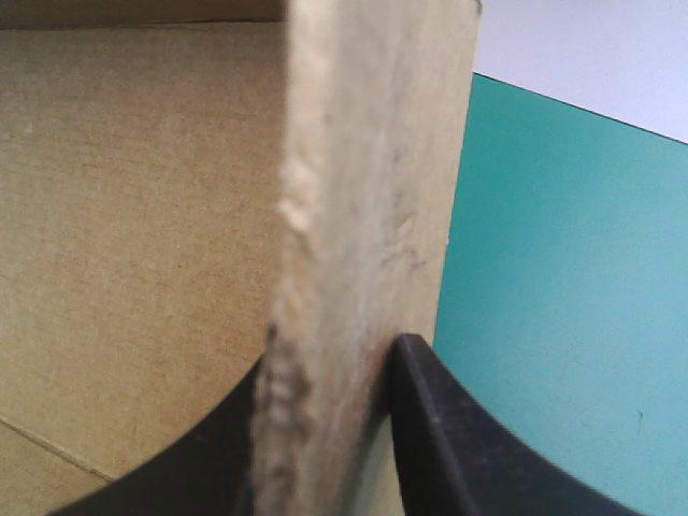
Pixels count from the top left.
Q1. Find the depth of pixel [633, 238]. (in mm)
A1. 407 mm

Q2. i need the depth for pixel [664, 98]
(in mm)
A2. 453 mm

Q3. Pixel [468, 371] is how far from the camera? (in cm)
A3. 38.8 cm

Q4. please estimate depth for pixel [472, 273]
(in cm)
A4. 42.7 cm

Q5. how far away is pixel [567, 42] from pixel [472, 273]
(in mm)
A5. 258 mm

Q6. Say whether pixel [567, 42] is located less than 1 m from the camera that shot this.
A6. Yes

